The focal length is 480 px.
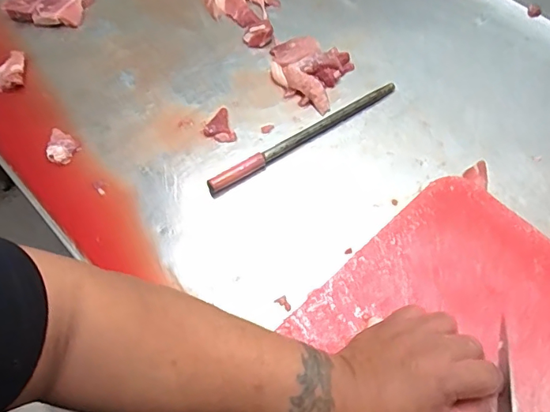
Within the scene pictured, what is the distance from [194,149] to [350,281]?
25.4 cm

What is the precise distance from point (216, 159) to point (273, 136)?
76mm

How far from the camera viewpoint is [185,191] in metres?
0.564

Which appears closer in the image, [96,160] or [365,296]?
[365,296]

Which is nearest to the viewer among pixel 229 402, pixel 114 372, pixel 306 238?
pixel 114 372

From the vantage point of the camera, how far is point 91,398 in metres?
0.324

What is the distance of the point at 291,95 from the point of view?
62.4 cm

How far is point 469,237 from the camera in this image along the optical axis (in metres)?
0.489

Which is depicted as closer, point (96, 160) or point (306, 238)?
point (306, 238)

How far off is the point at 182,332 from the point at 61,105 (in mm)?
428

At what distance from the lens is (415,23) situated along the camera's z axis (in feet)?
2.247

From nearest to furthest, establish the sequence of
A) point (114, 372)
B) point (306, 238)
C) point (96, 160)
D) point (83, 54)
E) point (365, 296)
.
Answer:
point (114, 372) → point (365, 296) → point (306, 238) → point (96, 160) → point (83, 54)

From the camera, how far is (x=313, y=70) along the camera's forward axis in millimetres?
628

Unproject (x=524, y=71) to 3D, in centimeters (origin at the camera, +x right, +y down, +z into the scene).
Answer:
(32.0, -17.3, 61.7)

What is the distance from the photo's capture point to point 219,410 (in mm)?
350

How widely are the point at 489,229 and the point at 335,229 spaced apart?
157mm

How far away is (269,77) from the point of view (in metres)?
0.641

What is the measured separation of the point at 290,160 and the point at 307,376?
0.280 meters

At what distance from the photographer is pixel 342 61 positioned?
637 mm

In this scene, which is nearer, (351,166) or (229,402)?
(229,402)

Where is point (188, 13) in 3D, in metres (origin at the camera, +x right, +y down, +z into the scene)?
(-0.127, -0.283, 0.705)

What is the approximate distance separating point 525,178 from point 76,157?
1.752 feet

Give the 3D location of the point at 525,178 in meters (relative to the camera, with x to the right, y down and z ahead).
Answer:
(0.289, -0.031, 0.556)
